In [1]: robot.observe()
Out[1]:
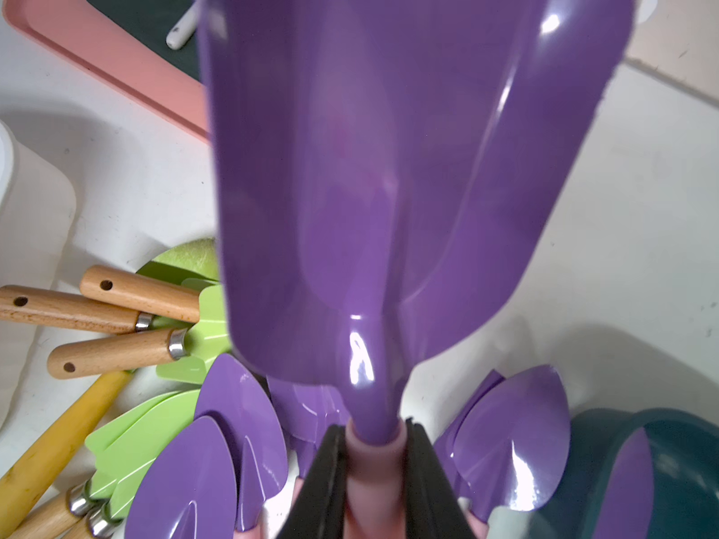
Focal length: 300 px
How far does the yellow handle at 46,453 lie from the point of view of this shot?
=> The depth is 202 mm.
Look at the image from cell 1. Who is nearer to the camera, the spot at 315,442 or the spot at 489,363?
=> That's the spot at 315,442.
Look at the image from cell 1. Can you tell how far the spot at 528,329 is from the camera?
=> 258 mm, roughly.
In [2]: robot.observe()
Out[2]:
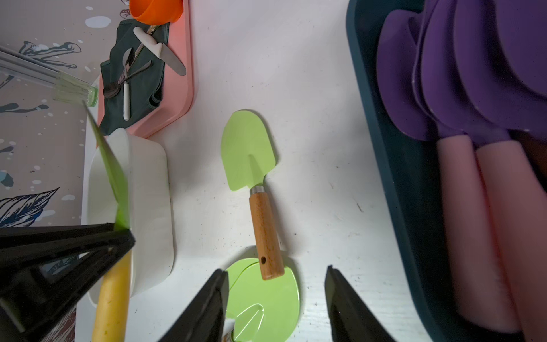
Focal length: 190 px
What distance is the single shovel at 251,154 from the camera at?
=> Roughly 240 mm.
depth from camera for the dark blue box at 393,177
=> Close to 107 mm.
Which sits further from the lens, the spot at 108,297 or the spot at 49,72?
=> That would be the spot at 49,72.
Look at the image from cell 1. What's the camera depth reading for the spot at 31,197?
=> Maybe 227 mm.
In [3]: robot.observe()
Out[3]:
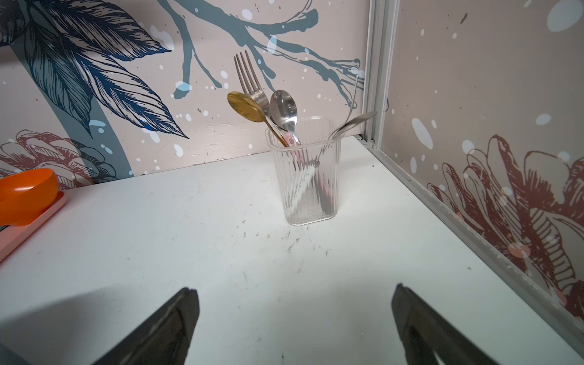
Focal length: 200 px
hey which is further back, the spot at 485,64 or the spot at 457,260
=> The spot at 485,64, I'd say.
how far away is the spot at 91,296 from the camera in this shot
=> Estimated at 229 mm.
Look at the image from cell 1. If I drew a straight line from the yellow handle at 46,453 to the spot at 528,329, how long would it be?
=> Just about 357 mm.
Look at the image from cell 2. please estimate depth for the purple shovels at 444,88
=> About 120 mm from the camera.
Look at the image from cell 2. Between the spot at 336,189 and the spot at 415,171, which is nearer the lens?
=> It's the spot at 415,171.
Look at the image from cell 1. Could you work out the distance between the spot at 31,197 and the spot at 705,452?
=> 512 mm or so.
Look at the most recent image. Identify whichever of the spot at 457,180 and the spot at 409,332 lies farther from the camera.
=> The spot at 457,180 is the farther one.
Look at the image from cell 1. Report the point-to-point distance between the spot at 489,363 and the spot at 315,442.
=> That's roughly 152 mm.
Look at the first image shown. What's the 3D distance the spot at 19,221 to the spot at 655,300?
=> Just about 515 mm.
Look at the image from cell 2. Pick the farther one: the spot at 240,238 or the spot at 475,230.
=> That's the spot at 240,238.
